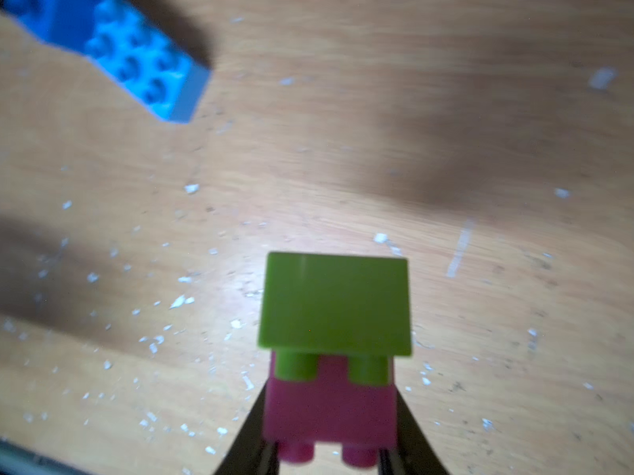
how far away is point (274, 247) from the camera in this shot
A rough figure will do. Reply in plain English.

Its depth is about 165 millimeters.

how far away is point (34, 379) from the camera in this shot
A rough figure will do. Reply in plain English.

Its depth is about 259 millimeters.

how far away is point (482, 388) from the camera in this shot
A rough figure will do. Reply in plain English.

Its depth is about 163 millimeters.

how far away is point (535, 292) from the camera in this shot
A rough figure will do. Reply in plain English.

Its depth is about 140 millimeters.

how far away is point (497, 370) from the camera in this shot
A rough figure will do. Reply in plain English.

Its depth is about 158 millimeters.

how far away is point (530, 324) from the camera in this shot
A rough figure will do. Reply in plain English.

Its depth is about 146 millimeters.

